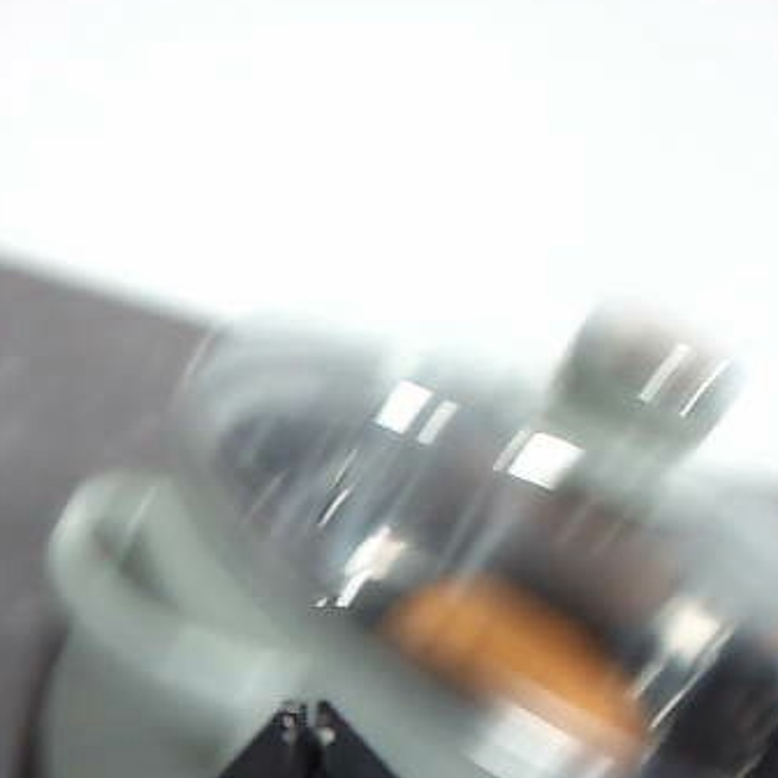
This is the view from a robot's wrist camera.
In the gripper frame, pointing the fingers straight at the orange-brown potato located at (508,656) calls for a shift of 2.6 in right and 3.5 in down.
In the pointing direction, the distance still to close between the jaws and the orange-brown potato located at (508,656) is 7.6 in.
